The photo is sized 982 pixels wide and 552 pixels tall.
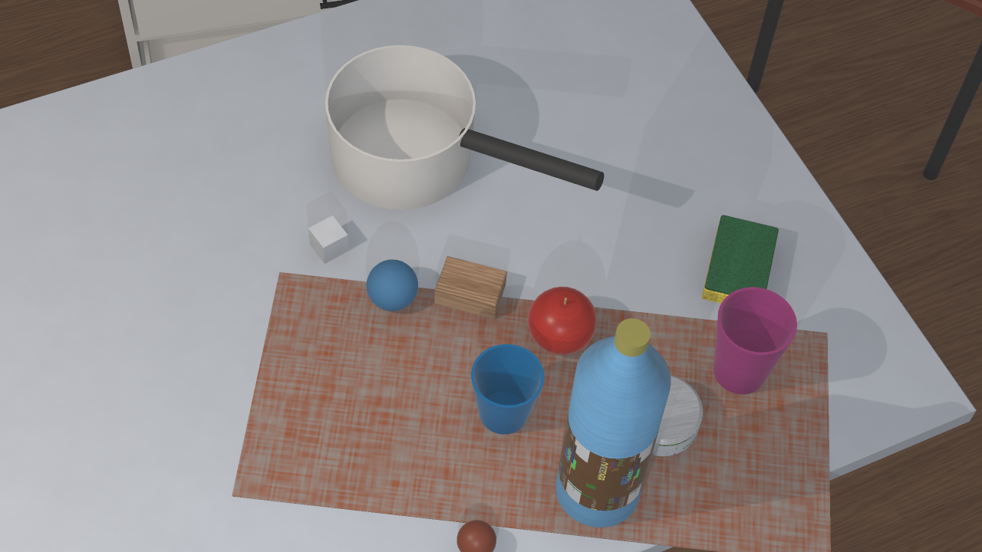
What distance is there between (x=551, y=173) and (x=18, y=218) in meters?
0.606

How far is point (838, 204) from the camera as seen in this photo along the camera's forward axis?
2.987 m

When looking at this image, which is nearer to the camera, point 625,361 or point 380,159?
point 625,361

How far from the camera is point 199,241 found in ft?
5.939

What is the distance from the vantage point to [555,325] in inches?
66.80

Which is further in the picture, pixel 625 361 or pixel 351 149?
pixel 351 149

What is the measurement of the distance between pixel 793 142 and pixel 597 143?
4.068ft

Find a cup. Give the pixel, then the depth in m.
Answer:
(506, 386), 1.709 m

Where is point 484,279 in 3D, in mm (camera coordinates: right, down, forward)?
(-7, 4, 1762)

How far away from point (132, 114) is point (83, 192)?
124 millimetres

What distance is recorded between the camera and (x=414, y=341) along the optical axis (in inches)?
68.88

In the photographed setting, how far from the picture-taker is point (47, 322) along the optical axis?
5.719ft

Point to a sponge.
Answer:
[739,257]

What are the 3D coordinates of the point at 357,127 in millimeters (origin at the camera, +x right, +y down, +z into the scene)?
(-159, -176, 1905)

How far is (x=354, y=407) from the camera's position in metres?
1.701

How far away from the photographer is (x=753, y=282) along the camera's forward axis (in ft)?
5.838

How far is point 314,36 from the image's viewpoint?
1.986 meters

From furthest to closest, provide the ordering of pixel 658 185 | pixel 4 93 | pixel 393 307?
pixel 4 93 → pixel 658 185 → pixel 393 307

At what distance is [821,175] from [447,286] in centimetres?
144.9
